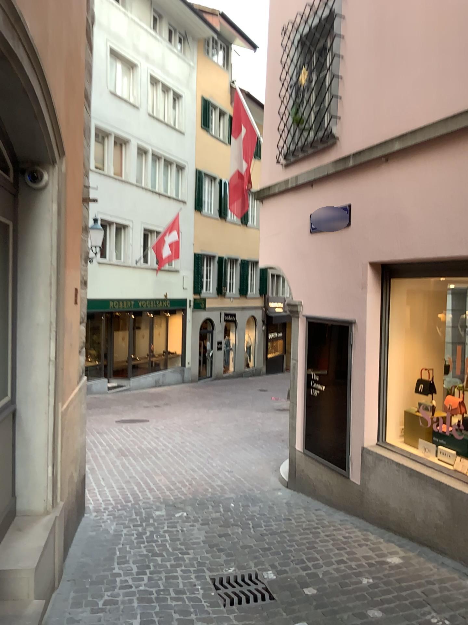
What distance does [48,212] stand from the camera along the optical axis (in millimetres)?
3430

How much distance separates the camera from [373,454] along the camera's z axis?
189 inches

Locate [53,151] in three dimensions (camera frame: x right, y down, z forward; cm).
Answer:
(-115, -101, 331)

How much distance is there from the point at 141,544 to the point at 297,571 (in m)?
1.32

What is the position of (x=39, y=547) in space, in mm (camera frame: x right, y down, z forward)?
(-1137, 1369, 3023)

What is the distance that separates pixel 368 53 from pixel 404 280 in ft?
7.19

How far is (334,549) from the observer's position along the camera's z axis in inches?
165

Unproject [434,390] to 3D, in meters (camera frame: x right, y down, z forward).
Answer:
(1.72, 0.69, 4.52)

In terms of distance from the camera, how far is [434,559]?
3.96 m

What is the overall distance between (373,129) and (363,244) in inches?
41.4

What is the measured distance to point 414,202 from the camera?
4.35 meters

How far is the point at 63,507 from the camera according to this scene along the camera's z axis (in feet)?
12.0

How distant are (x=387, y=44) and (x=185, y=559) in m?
4.68

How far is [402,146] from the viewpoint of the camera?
14.4 feet

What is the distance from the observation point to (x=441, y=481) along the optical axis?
4.09 m

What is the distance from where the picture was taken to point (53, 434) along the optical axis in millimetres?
3518

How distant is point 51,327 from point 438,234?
9.85 ft

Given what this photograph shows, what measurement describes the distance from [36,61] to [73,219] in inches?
44.0

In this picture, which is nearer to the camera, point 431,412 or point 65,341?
point 65,341
